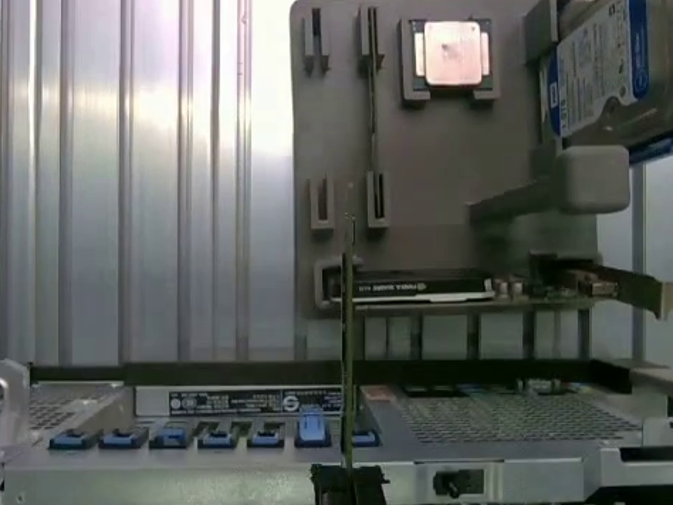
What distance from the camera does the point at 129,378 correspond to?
35.3 cm

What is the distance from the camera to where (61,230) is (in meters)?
0.370

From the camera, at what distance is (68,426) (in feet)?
0.846

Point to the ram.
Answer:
(347, 339)

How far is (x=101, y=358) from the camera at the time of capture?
0.368 m

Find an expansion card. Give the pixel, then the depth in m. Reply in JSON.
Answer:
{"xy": [438, 291], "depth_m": 0.307}

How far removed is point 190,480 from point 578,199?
0.653ft

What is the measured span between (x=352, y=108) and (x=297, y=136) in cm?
4.2

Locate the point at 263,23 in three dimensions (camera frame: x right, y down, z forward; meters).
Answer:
(-0.050, -0.157, 0.387)

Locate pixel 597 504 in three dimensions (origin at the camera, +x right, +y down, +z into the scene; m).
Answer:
(0.169, 0.164, 0.358)

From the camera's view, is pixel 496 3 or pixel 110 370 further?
pixel 496 3

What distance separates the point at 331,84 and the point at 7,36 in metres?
0.220

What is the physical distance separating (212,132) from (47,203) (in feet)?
0.394

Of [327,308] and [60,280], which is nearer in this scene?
[327,308]

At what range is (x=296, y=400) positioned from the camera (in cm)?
36.1

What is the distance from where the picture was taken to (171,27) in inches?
15.07

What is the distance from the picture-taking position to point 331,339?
0.381m

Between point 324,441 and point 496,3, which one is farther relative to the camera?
point 496,3

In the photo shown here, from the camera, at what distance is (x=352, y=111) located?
0.378 m
